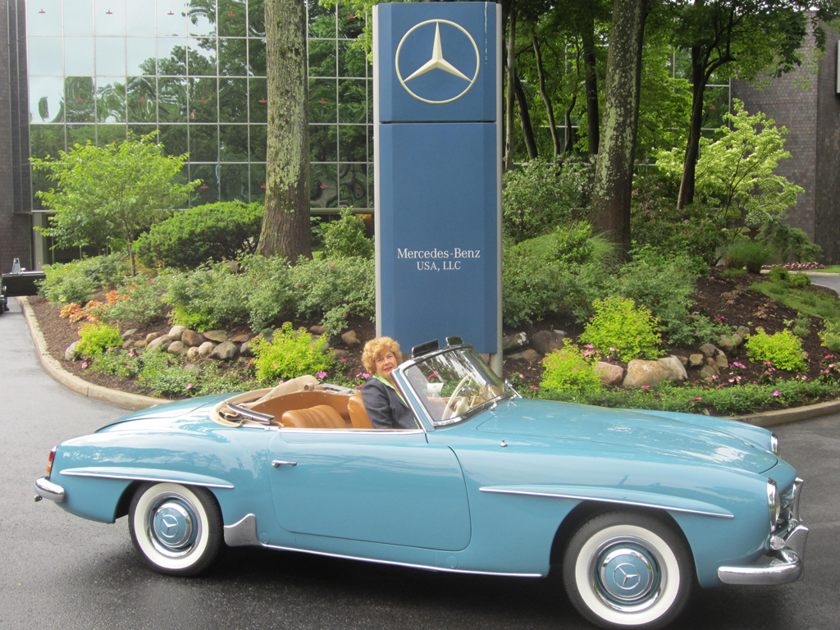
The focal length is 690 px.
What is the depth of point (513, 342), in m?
9.070
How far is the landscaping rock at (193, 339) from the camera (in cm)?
996.1
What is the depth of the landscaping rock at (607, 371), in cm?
828.9
